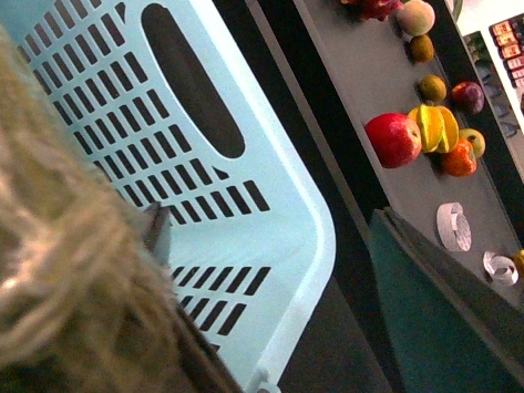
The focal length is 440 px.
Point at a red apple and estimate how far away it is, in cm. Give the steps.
Position in the image: (394, 133)
Edge pixels: (384, 114), (408, 162)
Size in pixels = sqrt((408 - 384)^2 + (162 - 114)^2) = 54 px
Actual size: about 9.2 cm
Distance = focal length * actual size / size in pixels = 440 * 9.2 / 54 = 75.0 cm
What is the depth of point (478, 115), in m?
1.167
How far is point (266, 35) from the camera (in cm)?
52.3
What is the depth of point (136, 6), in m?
0.264
